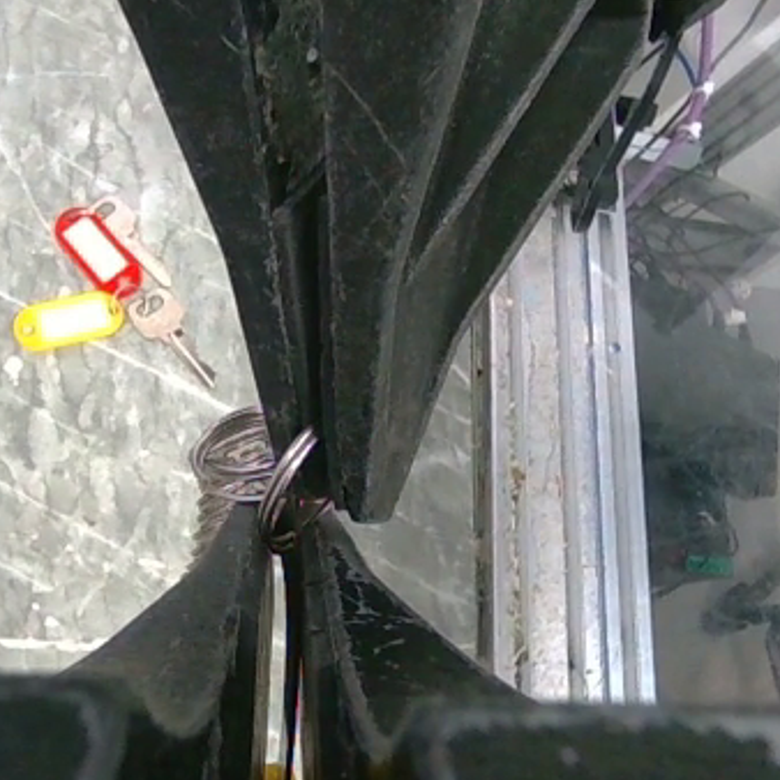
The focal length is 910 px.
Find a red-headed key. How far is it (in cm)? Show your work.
Pixel: (81, 234)
Edge pixels: (65, 213), (132, 292)
Apparent size = √((132 − 65)² + (292 − 213)²) = 104 px
Actual size ≈ 4.8 cm
Depth = focal length × actual size / apparent size = 910 × 4.8 / 104 = 42.0 cm
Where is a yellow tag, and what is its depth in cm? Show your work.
Pixel: (81, 319)
Edge pixels: (14, 332), (122, 310)
Apparent size = √((122 − 14)² + (332 − 310)²) = 110 px
Actual size ≈ 4.8 cm
Depth = focal length × actual size / apparent size = 910 × 4.8 / 110 = 39.7 cm
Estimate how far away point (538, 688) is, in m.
0.428
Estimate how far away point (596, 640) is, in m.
0.442
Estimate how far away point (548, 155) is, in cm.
12.4
